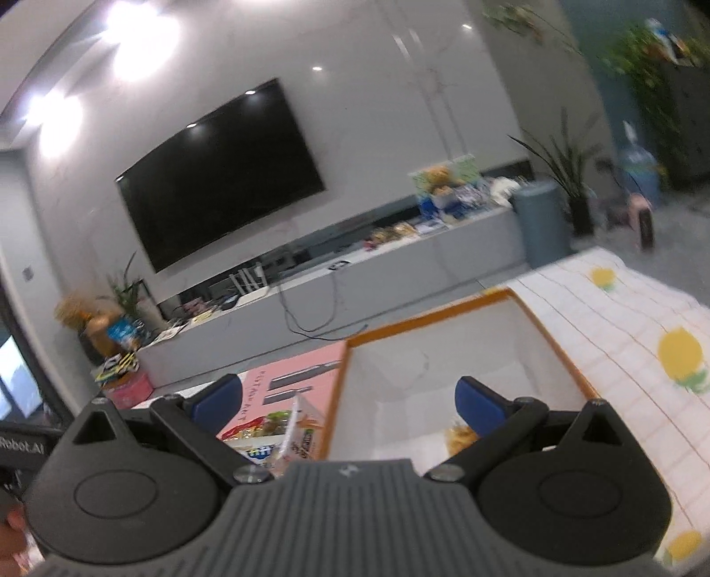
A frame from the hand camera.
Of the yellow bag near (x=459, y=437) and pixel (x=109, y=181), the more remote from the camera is pixel (x=109, y=181).
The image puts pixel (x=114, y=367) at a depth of 5.7 ft.
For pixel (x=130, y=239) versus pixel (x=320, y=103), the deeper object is pixel (x=130, y=239).
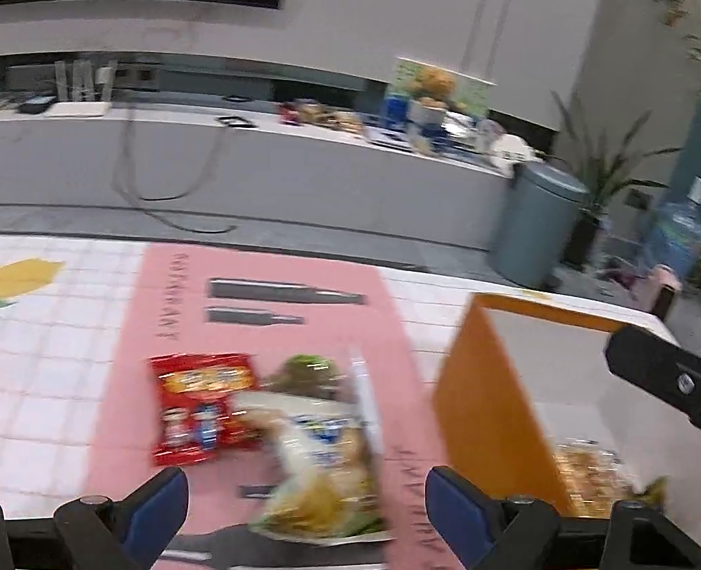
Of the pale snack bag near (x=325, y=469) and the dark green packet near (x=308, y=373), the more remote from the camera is the dark green packet.
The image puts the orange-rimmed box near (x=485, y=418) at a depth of 1.1 ft.
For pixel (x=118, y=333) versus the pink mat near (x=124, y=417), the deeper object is pixel (x=118, y=333).
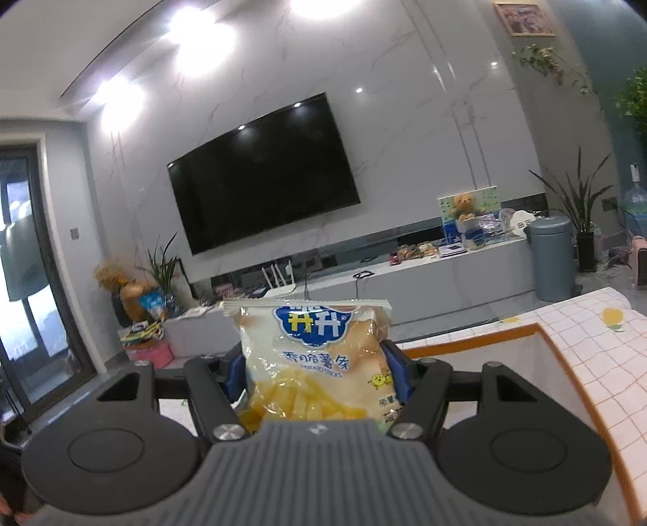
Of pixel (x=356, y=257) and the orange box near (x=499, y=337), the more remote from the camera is pixel (x=356, y=257).
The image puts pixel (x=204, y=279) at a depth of 7.0 ft.
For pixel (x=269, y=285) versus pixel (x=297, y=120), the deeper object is pixel (x=269, y=285).
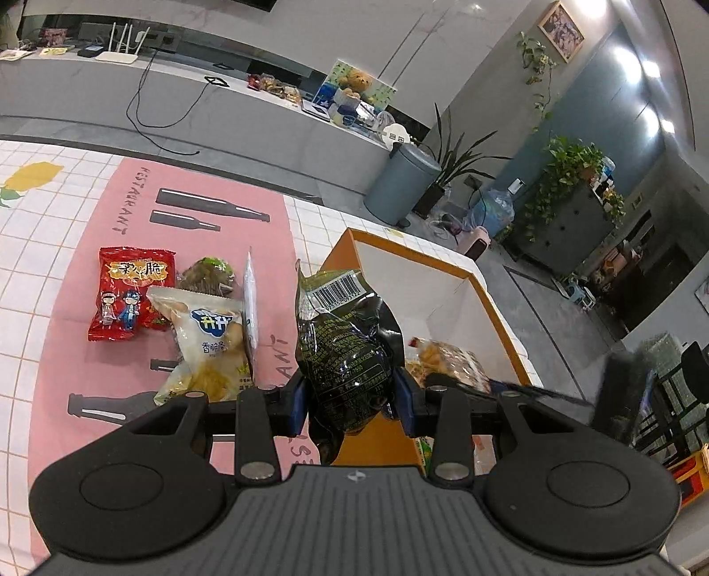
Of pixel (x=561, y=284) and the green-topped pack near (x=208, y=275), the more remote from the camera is pixel (x=561, y=284).
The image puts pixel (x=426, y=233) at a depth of 6.2 ft.
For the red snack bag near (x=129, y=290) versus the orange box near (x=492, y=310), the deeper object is the orange box.
